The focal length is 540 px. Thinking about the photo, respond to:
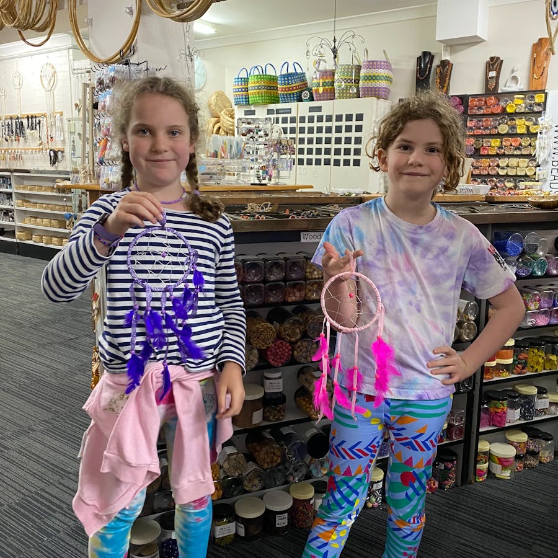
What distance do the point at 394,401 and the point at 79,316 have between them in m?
4.76

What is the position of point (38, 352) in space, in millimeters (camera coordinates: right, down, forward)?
(-1994, 608, 4504)

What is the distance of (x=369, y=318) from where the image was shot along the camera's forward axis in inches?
60.8

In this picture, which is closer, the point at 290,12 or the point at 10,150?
the point at 290,12

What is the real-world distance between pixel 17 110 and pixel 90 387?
7.69 metres

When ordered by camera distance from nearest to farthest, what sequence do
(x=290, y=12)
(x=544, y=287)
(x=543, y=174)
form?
(x=544, y=287)
(x=543, y=174)
(x=290, y=12)

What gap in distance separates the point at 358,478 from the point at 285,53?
28.5 feet

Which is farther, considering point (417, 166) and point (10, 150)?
point (10, 150)

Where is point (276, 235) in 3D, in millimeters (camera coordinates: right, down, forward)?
(-11, -168, 2121)

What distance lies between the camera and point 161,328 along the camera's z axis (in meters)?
1.34

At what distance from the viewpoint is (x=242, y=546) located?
2189 mm

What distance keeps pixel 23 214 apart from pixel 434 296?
8.99 metres

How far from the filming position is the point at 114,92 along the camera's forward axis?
200 cm

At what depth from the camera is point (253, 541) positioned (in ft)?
7.28

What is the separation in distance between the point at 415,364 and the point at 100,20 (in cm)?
242

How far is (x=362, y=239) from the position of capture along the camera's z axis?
156 cm

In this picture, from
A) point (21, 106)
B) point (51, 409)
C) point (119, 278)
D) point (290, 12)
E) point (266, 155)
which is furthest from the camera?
point (21, 106)

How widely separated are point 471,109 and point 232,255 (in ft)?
20.5

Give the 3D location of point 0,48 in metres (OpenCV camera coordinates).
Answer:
(-4.88, -4.05, 9.53)

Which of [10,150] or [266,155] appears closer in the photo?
[266,155]

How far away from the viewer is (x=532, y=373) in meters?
2.83

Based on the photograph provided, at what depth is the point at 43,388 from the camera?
378cm

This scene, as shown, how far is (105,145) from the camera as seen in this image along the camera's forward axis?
98.6 inches
